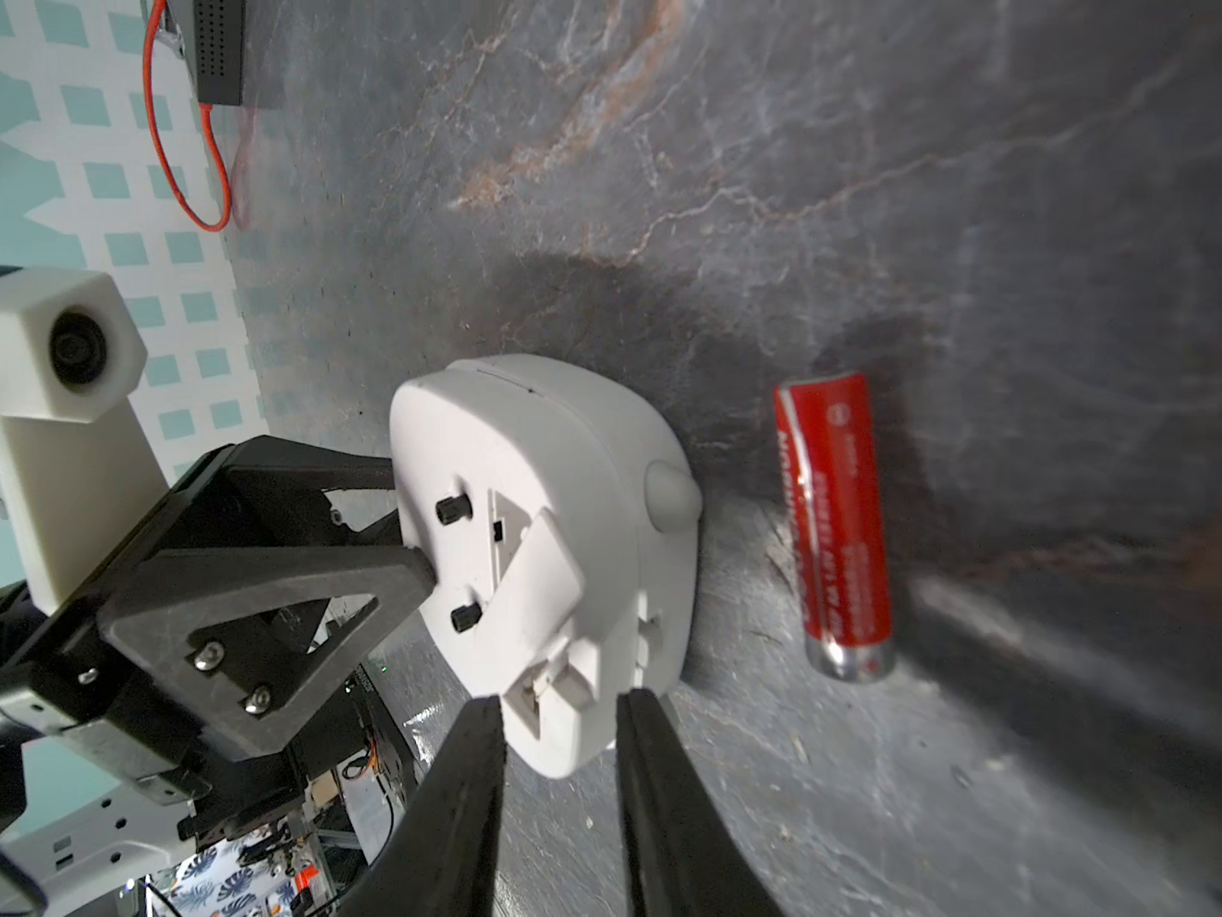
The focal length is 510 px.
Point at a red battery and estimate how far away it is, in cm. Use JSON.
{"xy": [826, 437], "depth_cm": 8.0}
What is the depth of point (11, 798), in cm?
20.6
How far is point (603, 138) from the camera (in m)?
0.115
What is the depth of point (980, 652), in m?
0.080
